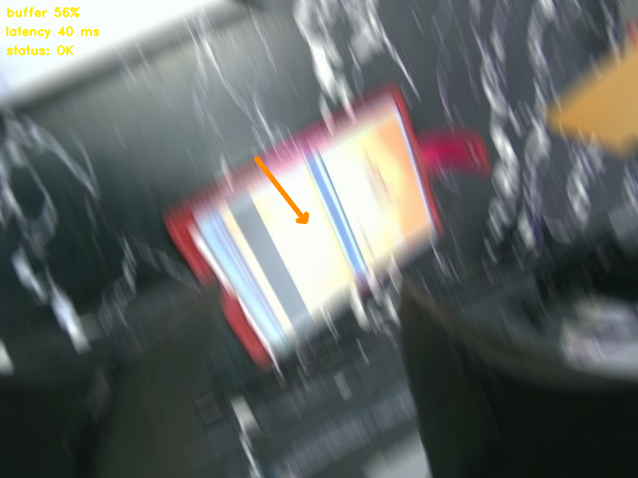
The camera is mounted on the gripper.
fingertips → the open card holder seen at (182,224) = 3.3in
